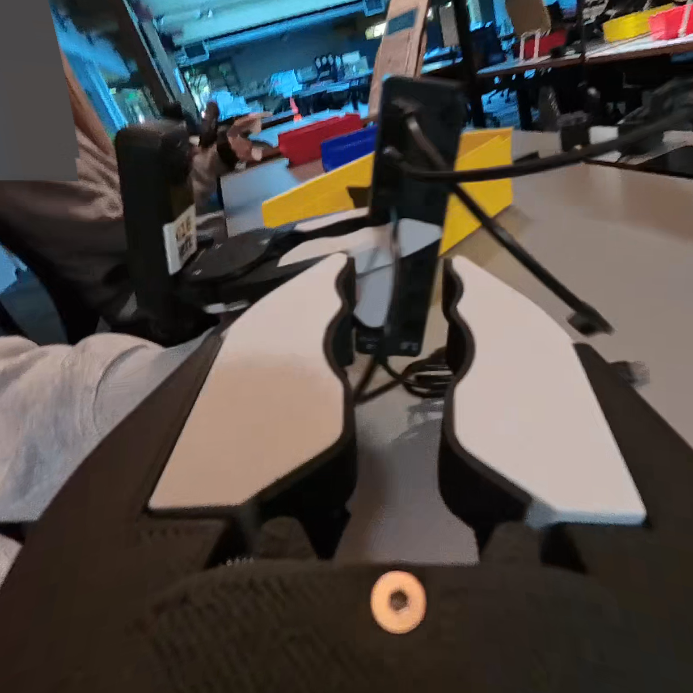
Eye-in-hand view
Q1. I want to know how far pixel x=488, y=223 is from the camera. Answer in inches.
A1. 8.5 inches.

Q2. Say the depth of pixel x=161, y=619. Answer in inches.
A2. 2.2 inches.

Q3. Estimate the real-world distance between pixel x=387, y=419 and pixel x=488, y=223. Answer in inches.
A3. 6.8 inches.

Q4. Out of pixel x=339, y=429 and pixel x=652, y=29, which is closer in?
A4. Pixel x=339, y=429.

